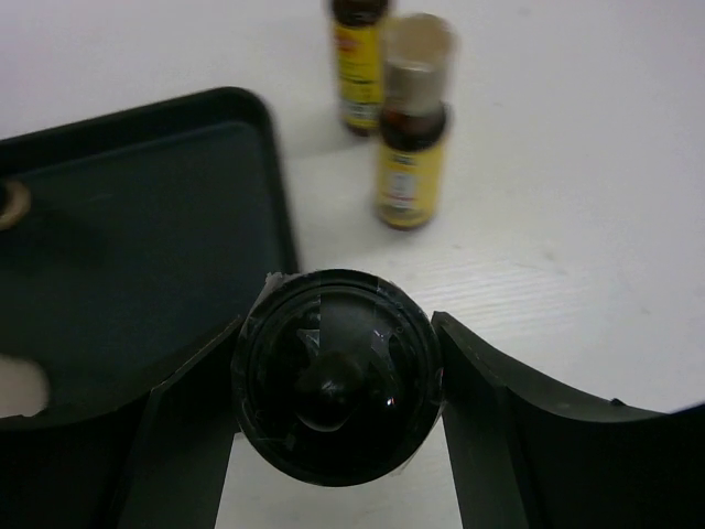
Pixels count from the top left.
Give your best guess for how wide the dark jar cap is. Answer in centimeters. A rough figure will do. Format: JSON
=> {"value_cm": 5}
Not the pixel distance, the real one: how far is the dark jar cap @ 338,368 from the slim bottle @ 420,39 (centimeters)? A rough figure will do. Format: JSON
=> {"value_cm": 13}
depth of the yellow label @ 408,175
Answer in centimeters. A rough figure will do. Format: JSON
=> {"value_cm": 23}
